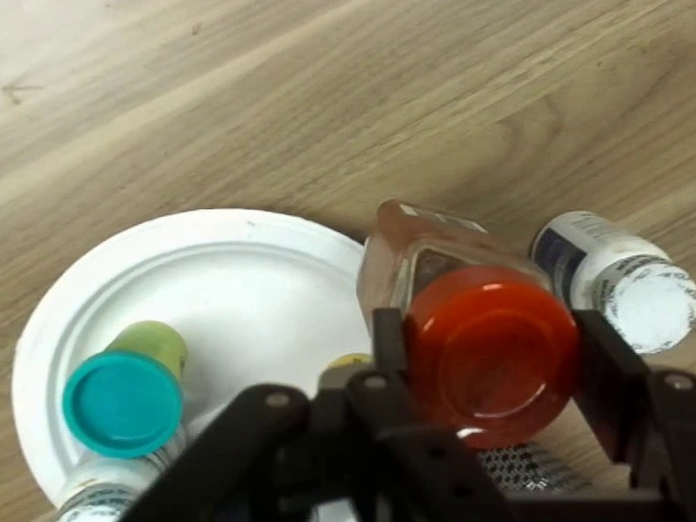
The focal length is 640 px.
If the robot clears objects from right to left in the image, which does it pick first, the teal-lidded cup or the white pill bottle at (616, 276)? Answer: the white pill bottle
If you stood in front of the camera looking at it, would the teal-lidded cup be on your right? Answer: yes
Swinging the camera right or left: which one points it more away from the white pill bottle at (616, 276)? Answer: left
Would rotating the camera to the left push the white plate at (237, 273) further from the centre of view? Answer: no
